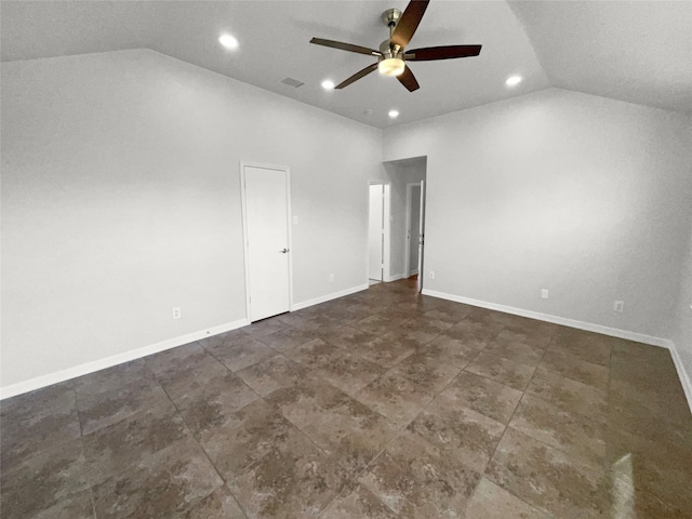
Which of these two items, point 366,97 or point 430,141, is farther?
point 430,141

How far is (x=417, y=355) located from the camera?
3.08 metres

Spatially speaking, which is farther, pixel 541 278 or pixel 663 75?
pixel 541 278

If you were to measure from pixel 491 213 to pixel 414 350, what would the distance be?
2683 millimetres

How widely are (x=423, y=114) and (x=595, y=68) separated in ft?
7.67

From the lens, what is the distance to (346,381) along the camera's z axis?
2.61 m

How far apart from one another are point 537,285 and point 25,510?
209 inches

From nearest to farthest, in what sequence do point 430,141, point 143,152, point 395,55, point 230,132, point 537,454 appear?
point 537,454
point 395,55
point 143,152
point 230,132
point 430,141

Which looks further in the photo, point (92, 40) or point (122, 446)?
point (92, 40)

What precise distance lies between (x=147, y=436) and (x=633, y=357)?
184 inches

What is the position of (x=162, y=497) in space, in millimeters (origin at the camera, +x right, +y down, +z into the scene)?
(-1016, 1322, 1549)

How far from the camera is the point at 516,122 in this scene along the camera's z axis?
161 inches

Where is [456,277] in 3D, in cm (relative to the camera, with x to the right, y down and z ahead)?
(197, 32, 498)

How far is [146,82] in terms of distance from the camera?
290cm

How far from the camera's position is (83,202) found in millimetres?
2660

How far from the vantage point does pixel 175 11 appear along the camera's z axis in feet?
7.67

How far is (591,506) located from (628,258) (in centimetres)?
318

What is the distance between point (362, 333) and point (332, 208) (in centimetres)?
234

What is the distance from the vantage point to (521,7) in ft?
7.32

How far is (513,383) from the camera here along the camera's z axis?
2582 millimetres

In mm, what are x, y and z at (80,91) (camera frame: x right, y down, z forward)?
(-2448, -1551, 2576)

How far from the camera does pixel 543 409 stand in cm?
225

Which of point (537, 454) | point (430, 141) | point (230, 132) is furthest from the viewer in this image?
point (430, 141)
